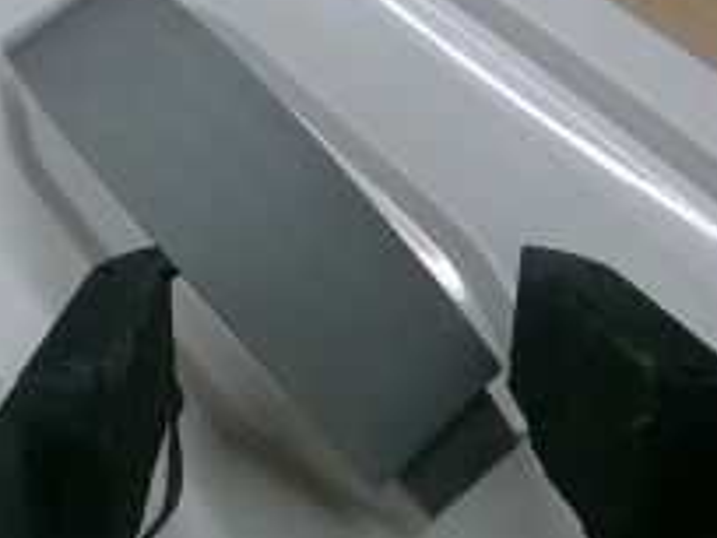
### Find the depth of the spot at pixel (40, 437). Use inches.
2.7 in

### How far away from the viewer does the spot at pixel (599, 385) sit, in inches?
3.2 in

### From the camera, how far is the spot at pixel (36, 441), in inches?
2.7 in

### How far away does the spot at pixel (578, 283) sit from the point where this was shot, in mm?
89 mm

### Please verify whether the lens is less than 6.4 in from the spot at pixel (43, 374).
Yes

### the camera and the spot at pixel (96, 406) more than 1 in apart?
Yes

